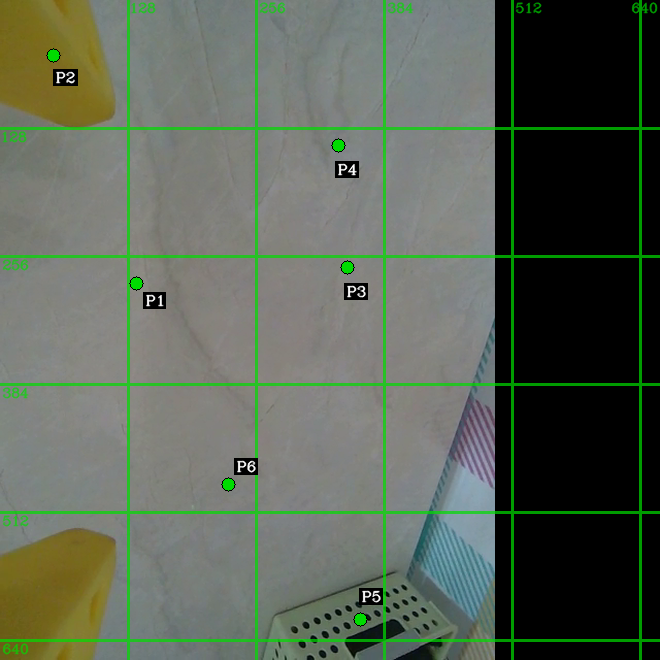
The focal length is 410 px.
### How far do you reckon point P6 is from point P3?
20.2 centimeters.

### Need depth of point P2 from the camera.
7.1 centimeters.

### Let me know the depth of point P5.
44.3 centimeters.

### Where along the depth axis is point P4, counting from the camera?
26.8 centimeters.

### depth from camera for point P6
33.9 centimeters.

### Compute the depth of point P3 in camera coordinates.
30.8 centimeters.

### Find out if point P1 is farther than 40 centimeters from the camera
No.

